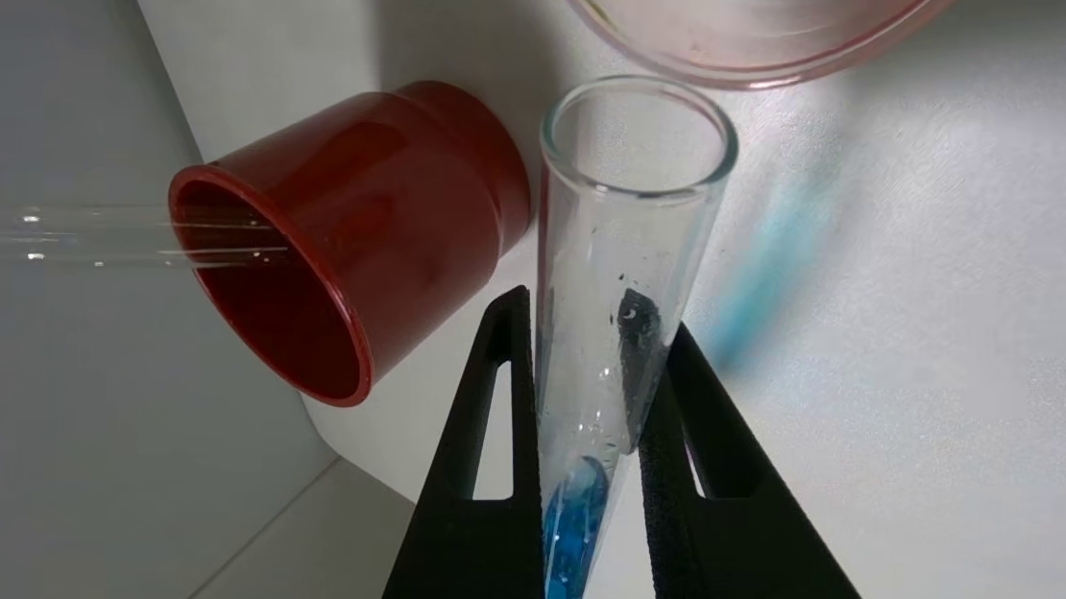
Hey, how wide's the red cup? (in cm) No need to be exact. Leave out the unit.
7

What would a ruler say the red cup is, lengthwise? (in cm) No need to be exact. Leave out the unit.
11

